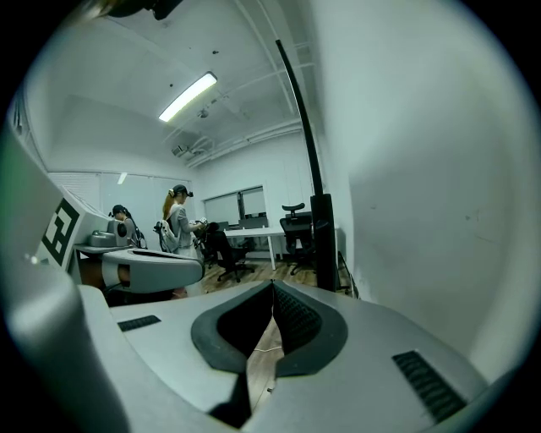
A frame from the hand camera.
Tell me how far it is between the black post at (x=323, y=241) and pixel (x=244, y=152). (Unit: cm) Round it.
349 centimetres.
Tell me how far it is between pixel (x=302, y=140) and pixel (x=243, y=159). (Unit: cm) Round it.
155 centimetres.
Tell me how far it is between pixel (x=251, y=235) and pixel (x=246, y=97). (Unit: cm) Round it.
308 centimetres.
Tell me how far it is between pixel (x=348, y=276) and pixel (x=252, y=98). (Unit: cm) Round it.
399 centimetres.
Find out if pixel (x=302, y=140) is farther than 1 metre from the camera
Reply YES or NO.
YES.
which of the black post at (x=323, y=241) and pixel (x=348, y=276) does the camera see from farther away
Pixel (x=348, y=276).
